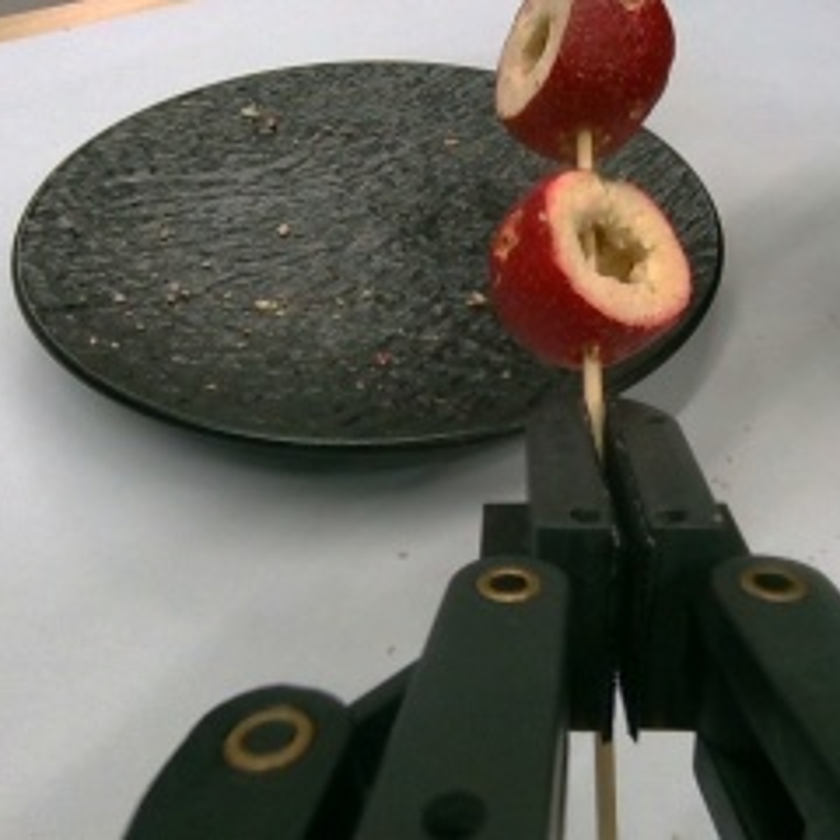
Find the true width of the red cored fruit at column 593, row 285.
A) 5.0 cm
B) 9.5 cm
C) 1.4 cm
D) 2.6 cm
D
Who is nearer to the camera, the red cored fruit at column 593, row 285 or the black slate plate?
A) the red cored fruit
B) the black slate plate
A
